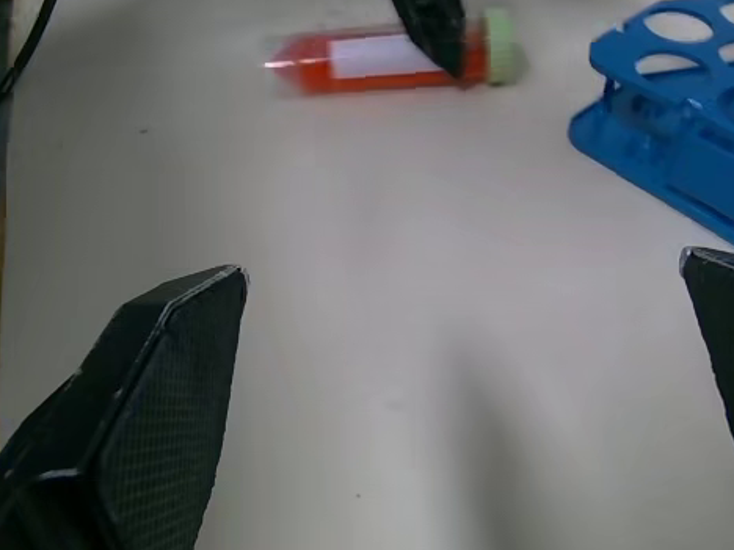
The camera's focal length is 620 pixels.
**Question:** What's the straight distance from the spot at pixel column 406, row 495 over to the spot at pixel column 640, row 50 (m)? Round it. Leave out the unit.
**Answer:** 0.20

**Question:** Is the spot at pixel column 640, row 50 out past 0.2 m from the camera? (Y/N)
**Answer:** Y

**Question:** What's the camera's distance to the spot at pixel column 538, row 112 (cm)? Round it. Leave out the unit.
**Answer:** 29

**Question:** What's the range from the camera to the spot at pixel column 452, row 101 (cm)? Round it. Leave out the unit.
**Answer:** 30

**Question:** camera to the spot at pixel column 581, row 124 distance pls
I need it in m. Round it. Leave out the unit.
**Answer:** 0.28

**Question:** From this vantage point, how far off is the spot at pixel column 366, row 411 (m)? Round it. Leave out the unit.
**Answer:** 0.21

